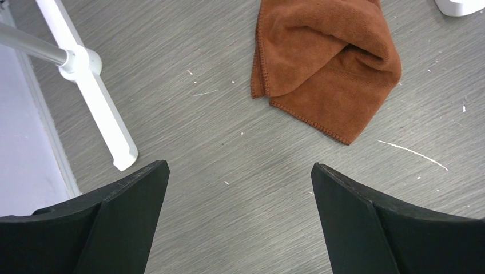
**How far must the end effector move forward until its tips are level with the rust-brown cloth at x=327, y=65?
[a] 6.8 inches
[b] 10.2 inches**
a

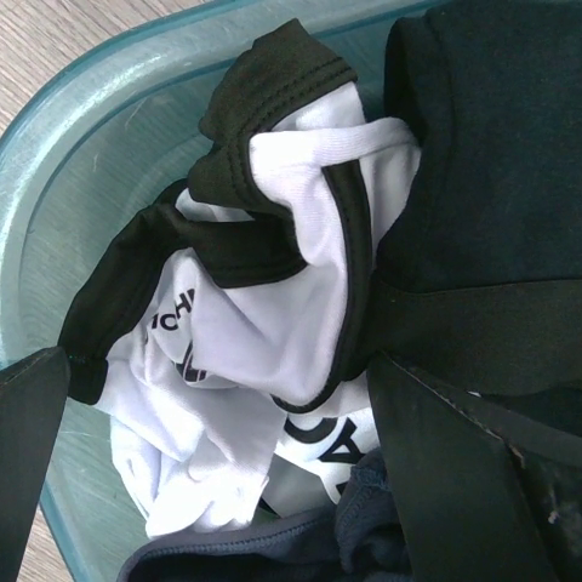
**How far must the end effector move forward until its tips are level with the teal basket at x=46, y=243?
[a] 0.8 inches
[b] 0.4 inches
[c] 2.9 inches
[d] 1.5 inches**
c

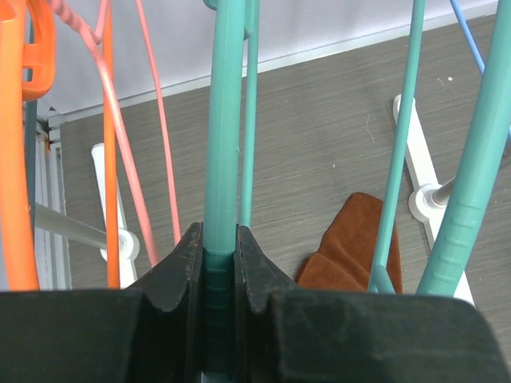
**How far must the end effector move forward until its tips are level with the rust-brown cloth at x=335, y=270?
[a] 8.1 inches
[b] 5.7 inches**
b

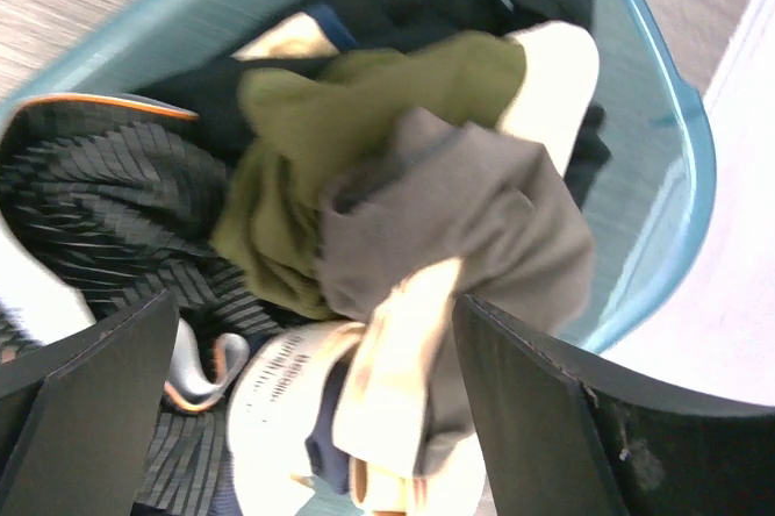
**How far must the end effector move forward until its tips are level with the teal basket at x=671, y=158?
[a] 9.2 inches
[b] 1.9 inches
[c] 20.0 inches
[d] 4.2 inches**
d

